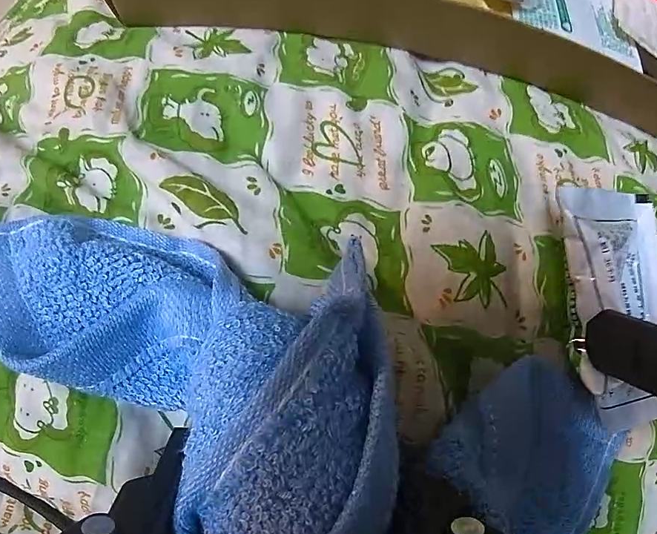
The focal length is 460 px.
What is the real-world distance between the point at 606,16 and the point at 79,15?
23.7 cm

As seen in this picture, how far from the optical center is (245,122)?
5.89 inches

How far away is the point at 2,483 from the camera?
0.099 m

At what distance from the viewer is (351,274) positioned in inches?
3.97

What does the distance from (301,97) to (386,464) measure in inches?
4.97

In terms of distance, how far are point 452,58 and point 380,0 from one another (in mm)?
42

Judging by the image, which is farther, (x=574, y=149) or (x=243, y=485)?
(x=574, y=149)

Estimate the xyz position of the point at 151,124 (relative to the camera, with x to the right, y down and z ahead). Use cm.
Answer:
(-5.8, -5.0, 14.1)

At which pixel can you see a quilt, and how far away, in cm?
(361, 157), 15.3 cm

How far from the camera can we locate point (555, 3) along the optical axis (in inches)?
6.28

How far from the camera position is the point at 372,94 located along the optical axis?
0.161 meters

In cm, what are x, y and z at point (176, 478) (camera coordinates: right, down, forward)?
(-3.0, 4.3, 8.1)

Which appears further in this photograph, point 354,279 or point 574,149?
point 574,149

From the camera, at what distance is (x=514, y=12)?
0.526 feet

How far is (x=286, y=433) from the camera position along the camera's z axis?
2.91 inches

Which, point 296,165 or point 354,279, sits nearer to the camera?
point 354,279

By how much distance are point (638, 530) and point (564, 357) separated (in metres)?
0.075

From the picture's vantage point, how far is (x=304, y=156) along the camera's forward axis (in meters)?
0.151

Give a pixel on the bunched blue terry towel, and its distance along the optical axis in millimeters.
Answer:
(287, 439), 73 millimeters
